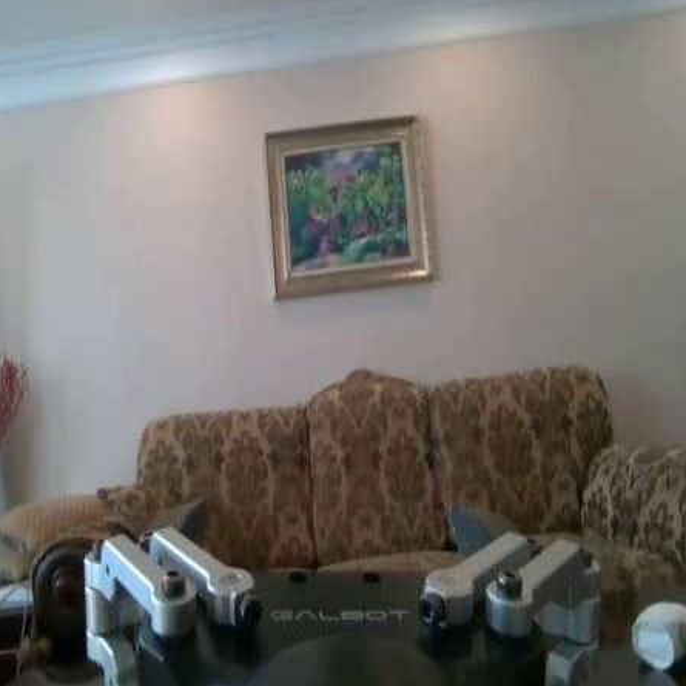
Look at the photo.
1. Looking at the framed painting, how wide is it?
2.6 ft
